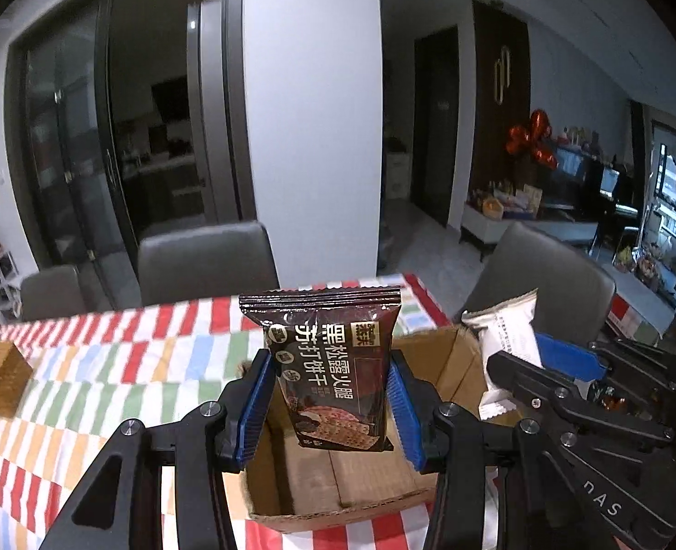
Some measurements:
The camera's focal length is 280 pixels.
(1) What's the depth to the spot at pixel (x=488, y=244)?
Solution: roughly 2.18 m
(2) Is it the spot at pixel (x=454, y=102) or the spot at pixel (x=417, y=202) that's closer to the camera?
Solution: the spot at pixel (x=454, y=102)
(3) In this picture, how far from the camera is the spot at pixel (x=322, y=180)?
Solution: roughly 1.24 m
(4) Guess how far the spot at pixel (x=245, y=194) is from the lens.
Solution: roughly 1.19 m
(5) How far apart, point to point, are the spot at pixel (x=417, y=202) and the spot at pixel (x=488, y=244)?
Solution: roughly 1.35 m
(6) Which is at a greater distance from the camera, the spot at pixel (x=169, y=204) or the spot at pixel (x=223, y=80)?
Solution: the spot at pixel (x=169, y=204)
(7) Not the pixel distance, the real one: how far is the spot at pixel (x=245, y=194) from the spot at pixel (x=322, y=180)?
Solution: roughly 0.35 m
